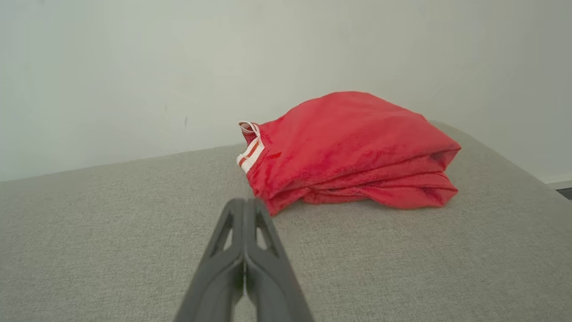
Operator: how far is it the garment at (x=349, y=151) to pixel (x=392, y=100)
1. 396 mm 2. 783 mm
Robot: 1
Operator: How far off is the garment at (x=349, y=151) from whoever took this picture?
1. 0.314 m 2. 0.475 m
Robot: 1
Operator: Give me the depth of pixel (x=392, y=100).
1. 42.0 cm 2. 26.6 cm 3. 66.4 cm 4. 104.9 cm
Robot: 3
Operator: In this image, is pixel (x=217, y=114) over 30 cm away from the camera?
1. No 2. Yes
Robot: 2
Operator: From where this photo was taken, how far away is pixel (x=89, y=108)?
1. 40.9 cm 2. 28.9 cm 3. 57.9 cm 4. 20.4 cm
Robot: 3
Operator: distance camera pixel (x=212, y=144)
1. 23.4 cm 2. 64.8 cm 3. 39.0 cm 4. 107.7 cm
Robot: 2
